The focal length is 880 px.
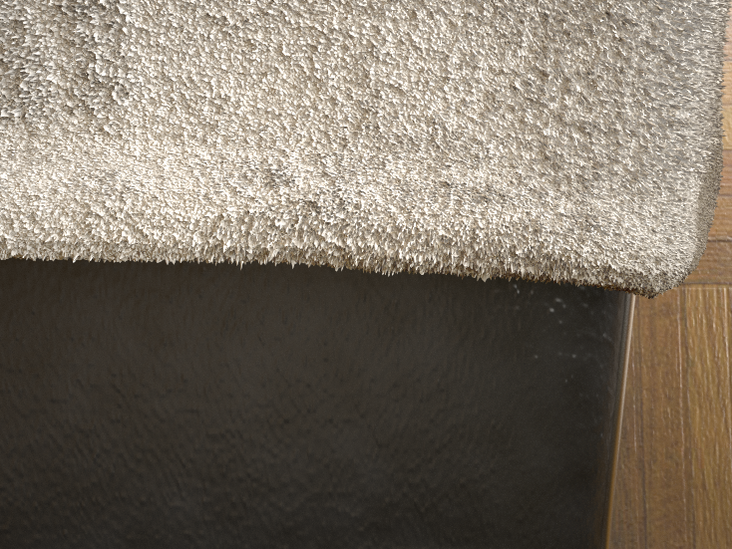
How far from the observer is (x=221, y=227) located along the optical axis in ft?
1.01

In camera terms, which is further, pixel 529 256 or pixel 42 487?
pixel 42 487

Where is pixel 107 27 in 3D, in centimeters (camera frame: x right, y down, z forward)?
(-9, -8, 29)

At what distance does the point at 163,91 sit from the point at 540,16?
13 cm

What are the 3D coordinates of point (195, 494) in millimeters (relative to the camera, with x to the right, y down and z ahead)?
(-72, 93, 380)

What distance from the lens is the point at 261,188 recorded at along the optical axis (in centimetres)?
30

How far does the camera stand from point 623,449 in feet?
2.40

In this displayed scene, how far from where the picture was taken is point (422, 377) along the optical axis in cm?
36

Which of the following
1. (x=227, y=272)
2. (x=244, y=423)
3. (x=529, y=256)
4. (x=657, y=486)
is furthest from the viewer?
(x=657, y=486)

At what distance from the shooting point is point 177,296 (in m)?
0.35

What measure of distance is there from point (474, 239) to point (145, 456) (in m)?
0.17

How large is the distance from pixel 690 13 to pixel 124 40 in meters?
0.19

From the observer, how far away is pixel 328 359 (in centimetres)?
36

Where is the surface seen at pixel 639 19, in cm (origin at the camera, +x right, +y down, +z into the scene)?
(9, -9, 29)

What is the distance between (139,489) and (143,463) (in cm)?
1

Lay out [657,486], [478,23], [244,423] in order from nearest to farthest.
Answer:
[478,23] < [244,423] < [657,486]

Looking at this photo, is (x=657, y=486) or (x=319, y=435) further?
(x=657, y=486)

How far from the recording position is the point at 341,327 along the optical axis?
35cm

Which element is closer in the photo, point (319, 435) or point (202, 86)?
point (202, 86)

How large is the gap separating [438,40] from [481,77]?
0.06ft

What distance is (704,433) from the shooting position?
2.41ft

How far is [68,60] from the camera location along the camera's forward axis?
291 mm

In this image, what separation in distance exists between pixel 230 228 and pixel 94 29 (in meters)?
0.08
